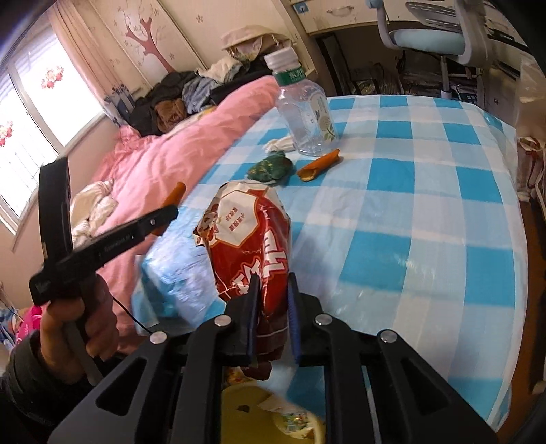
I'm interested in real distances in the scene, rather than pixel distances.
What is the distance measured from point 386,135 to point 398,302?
0.235 meters

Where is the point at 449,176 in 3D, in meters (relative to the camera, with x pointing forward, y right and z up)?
(0.166, 0.198, 0.060)

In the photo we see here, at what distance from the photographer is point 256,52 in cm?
70.2

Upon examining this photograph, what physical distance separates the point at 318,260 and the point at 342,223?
4.6cm

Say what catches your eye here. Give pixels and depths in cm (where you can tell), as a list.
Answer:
- peel (176, 195)
- yellow bin (259, 410)
- crumpled red snack bag (253, 239): 12.2 cm

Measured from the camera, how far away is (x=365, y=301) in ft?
0.476

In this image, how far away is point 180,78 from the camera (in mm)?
960

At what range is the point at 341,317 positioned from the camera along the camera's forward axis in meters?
0.146

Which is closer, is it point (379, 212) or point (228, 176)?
point (379, 212)

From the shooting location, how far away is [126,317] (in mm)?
286

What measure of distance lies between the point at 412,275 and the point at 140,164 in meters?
0.870

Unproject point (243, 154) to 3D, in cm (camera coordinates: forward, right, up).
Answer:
(38.2, -5.6, 14.4)

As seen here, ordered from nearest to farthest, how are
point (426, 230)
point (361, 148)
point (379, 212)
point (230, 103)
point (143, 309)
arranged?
point (426, 230) → point (379, 212) → point (361, 148) → point (143, 309) → point (230, 103)

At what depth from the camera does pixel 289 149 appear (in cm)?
32.5

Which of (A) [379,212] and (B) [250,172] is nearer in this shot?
(A) [379,212]

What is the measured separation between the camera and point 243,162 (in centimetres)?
36.3

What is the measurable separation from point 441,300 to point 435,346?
35mm

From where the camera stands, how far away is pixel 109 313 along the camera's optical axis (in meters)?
0.146
